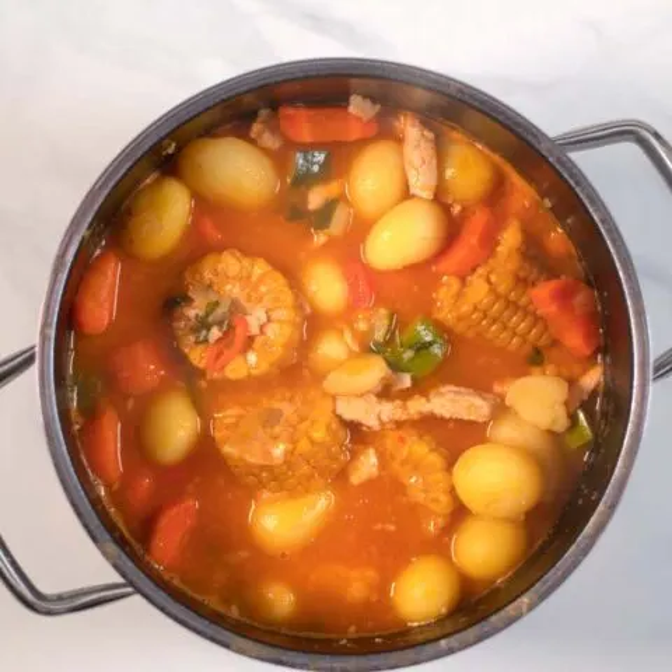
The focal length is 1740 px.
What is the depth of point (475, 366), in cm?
71.0
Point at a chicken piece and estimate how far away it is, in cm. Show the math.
Position in the image: (417, 408)
Edge pixels: (336, 412), (497, 402)
Span in the image = √((497 − 336)² + (412 − 402)²) = 161 px
True span ≈ 6.5 cm
Depth = focal length × true span ÷ span in the image = 1740 × 6.5 ÷ 161 = 70.2 cm
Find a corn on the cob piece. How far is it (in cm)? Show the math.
Position in the image: (283, 441)
Edge pixels: (214, 440), (346, 443)
Span in the image = √((346 − 214)² + (443 − 440)²) = 132 px
True span ≈ 5.3 cm
Depth = focal length × true span ÷ span in the image = 1740 × 5.3 ÷ 132 = 69.9 cm
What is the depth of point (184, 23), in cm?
75.8
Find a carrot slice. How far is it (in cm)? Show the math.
Position in the image: (324, 125)
Edge pixels: (279, 121), (377, 129)
Span in the image = √((377 − 279)² + (129 − 121)²) = 98 px
True span ≈ 4.0 cm
Depth = focal length × true span ÷ span in the image = 1740 × 4.0 ÷ 98 = 71.0 cm
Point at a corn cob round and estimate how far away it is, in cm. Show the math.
Position in the image: (496, 298)
Edge pixels: (482, 336), (520, 226)
Span in the image = √((520 − 482)² + (336 − 226)²) = 116 px
True span ≈ 4.7 cm
Depth = focal length × true span ÷ span in the image = 1740 × 4.7 ÷ 116 = 70.5 cm
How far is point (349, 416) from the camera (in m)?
0.70
